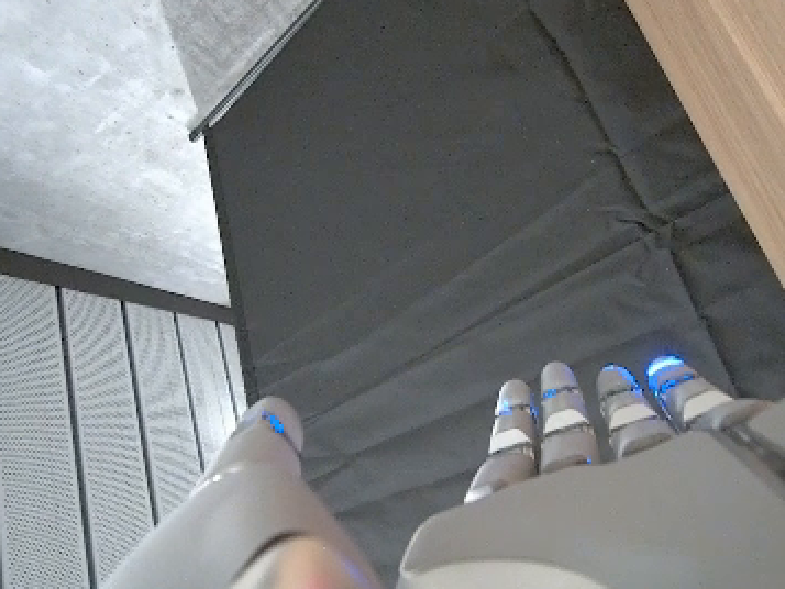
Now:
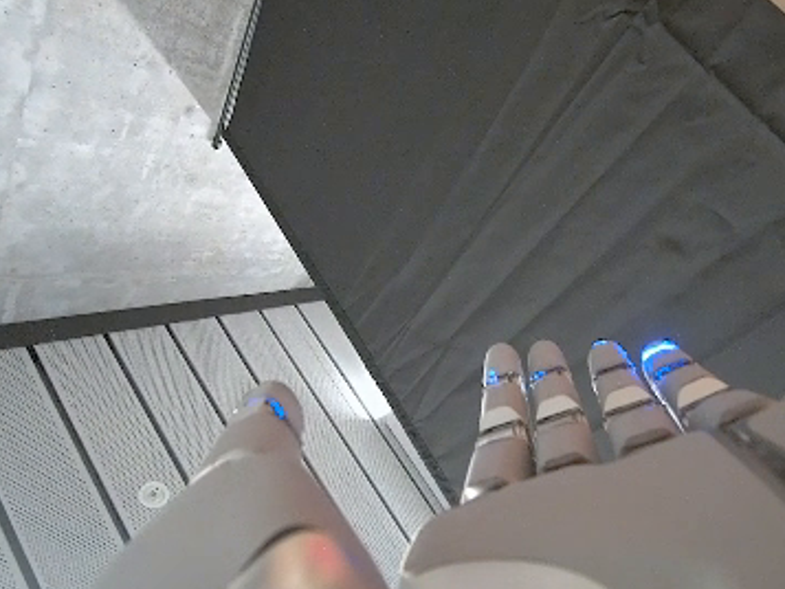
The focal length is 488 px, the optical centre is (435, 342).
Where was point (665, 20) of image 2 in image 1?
[674, 250]
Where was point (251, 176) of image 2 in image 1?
[215, 186]
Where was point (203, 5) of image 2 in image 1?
[234, 4]
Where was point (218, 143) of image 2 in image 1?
[196, 137]
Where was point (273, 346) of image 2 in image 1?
[172, 354]
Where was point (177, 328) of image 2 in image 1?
[68, 295]
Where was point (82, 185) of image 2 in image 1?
[18, 108]
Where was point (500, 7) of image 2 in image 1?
[522, 157]
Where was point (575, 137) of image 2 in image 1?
[553, 315]
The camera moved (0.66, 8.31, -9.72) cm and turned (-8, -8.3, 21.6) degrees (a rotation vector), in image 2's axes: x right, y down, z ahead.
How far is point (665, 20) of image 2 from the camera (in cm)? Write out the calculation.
In image 1: (674, 250)
Lens distortion: small, but non-square pixels can throw off triangulation
Depth ≈ 63.5 cm
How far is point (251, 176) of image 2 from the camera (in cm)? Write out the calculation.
In image 1: (215, 186)
Lens distortion: small, but non-square pixels can throw off triangulation
Depth ≈ 126.4 cm
